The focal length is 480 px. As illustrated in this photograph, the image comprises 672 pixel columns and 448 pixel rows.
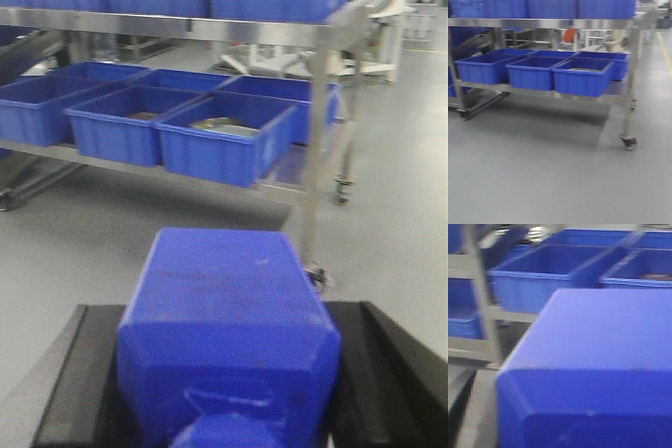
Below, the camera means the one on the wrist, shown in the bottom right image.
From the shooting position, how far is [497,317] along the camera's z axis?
6.613 ft

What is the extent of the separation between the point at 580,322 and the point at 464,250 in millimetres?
2096

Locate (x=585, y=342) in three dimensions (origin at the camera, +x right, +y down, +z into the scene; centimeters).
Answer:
(0.5, 0.1, 9.6)

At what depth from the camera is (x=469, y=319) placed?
88.05 inches

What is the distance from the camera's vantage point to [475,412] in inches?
3.92

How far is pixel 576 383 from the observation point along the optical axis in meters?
0.085

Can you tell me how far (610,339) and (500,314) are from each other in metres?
1.932

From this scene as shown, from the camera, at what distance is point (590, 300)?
119 mm

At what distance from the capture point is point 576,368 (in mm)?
86

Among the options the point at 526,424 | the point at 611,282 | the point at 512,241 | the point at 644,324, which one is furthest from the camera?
the point at 512,241

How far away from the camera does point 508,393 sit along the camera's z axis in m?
0.086

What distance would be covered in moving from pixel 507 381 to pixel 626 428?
0.075 feet

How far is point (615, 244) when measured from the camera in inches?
86.70

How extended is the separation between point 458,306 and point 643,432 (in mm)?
2419

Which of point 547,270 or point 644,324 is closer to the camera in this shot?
point 644,324

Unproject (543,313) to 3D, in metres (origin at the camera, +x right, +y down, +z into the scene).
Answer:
(-0.004, -0.005, 0.113)

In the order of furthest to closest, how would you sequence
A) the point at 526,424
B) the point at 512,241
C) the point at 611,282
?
the point at 512,241 > the point at 611,282 > the point at 526,424

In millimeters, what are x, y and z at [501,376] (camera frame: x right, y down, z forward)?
(-11, 8, 91)

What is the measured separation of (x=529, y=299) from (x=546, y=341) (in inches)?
73.61

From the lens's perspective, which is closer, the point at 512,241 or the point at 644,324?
the point at 644,324

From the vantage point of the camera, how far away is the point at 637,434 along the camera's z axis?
80 mm

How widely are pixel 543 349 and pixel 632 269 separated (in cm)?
186.2
